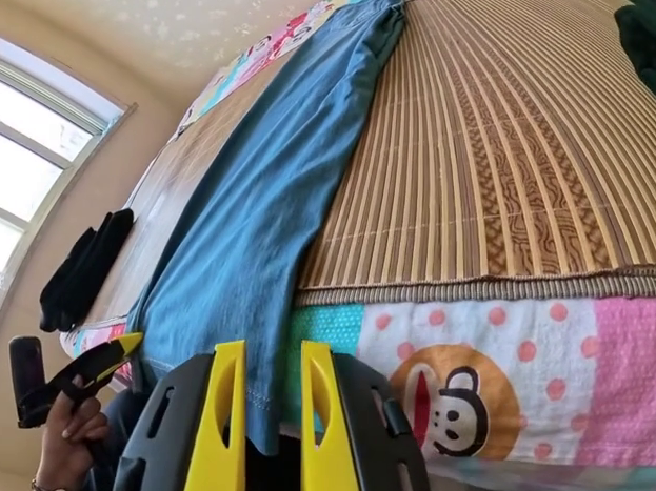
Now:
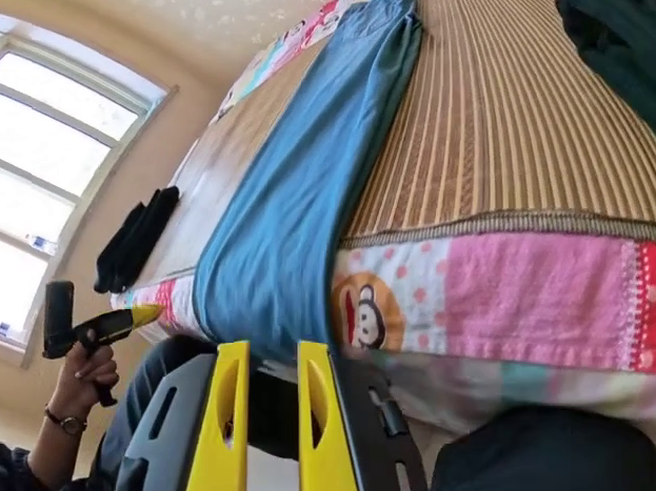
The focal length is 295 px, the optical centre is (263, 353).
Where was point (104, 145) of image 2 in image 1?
[57, 167]
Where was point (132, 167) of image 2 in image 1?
[83, 191]
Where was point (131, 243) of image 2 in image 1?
[80, 273]
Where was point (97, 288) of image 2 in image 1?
[44, 327]
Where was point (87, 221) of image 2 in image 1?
[35, 249]
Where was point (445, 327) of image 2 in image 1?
[578, 431]
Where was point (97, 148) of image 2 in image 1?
[49, 170]
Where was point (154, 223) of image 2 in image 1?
[105, 250]
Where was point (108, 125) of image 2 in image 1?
[62, 145]
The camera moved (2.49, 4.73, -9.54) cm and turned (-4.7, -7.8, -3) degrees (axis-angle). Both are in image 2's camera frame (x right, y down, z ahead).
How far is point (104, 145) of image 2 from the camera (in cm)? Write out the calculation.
In image 1: (57, 167)
Lens distortion: too large to triangulate
Depth by eye ≈ 135.0 cm
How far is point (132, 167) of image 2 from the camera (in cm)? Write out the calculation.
In image 1: (83, 191)
Lens distortion: too large to triangulate
Depth by eye ≈ 130.5 cm
